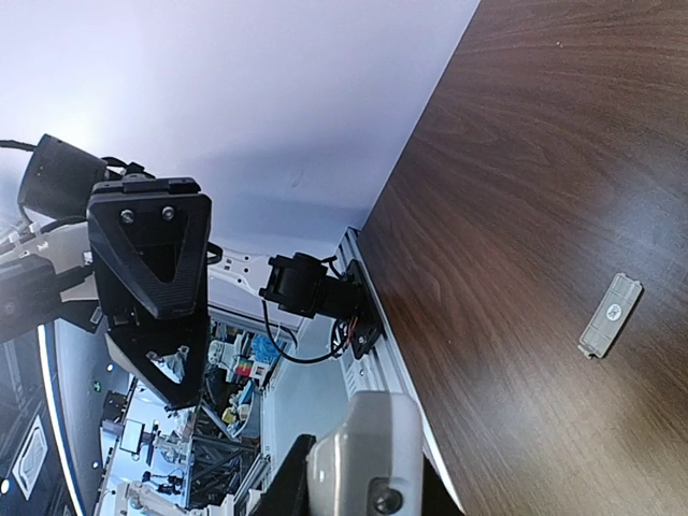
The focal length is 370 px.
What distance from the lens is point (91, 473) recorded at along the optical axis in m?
3.626

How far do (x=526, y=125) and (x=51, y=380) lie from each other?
5.101m

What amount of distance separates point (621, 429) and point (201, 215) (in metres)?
0.273

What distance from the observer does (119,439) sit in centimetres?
268.7

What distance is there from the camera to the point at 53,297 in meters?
0.155

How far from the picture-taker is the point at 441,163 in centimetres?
49.2

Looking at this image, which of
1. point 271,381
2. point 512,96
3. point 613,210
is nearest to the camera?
point 613,210

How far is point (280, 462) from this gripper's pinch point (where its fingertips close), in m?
0.714

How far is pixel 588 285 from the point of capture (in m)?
0.227

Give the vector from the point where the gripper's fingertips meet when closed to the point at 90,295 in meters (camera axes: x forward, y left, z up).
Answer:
(0.087, 0.156, 0.031)

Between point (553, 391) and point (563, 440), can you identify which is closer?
point (563, 440)

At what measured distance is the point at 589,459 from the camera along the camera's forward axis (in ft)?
0.575

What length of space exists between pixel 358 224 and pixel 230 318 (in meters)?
0.362

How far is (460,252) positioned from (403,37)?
0.420 metres

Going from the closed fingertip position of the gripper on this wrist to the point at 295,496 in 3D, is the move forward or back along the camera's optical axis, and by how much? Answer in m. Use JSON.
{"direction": "back", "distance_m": 0.030}

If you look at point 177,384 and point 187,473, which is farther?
point 187,473

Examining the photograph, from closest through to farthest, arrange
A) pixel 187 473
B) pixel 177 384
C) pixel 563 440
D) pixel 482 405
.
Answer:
pixel 177 384 → pixel 563 440 → pixel 482 405 → pixel 187 473

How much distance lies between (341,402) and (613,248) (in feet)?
1.426

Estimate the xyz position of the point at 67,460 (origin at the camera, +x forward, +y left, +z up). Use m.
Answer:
(3.287, 3.746, -2.718)

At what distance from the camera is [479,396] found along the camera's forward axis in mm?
292

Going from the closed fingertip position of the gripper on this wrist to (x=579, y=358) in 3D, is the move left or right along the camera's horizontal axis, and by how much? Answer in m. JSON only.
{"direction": "right", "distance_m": 0.161}

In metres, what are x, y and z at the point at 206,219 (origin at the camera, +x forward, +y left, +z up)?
(0.167, 0.069, 0.017)

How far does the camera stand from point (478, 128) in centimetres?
42.8

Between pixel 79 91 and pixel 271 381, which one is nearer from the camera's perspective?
pixel 79 91

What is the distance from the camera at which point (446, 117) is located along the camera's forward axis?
0.516 metres

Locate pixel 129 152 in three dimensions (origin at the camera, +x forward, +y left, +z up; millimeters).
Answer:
(606, 430, 203)

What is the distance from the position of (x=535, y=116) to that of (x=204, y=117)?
0.542 m
